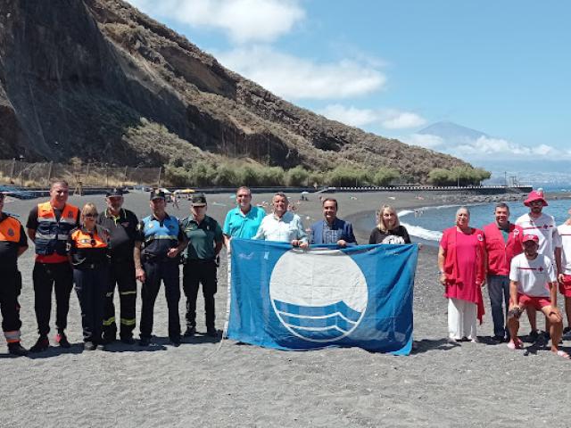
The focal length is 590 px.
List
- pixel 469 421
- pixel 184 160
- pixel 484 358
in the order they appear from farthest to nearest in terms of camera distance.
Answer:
pixel 184 160, pixel 484 358, pixel 469 421

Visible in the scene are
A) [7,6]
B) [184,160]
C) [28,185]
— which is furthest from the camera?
[184,160]

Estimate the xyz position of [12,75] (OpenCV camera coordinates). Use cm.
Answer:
(-2341, -1193, 5155)

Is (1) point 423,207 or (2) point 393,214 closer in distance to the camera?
(2) point 393,214

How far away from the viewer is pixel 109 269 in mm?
6780

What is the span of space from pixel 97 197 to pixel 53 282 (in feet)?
110

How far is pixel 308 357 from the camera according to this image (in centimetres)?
667

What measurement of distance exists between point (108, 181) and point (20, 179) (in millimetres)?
11234

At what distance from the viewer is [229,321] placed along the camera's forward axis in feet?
24.2

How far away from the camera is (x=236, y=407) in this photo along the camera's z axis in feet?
17.2

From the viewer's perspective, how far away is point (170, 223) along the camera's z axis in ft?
22.7

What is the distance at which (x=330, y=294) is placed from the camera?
23.1 feet

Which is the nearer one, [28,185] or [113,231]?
[113,231]

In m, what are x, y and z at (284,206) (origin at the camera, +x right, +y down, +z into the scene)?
(-0.01, -0.09, 7.18)

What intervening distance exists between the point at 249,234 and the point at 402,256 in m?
1.92

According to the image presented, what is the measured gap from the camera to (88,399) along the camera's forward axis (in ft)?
17.9

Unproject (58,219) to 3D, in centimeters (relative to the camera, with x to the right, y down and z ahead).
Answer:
(-254, 7, 669)

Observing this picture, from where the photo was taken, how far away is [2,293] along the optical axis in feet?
21.4

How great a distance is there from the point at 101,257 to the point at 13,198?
1204 inches

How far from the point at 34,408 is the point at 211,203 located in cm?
3713

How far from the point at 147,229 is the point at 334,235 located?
2226mm

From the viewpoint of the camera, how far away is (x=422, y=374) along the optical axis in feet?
20.0

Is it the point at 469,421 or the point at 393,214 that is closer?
the point at 469,421
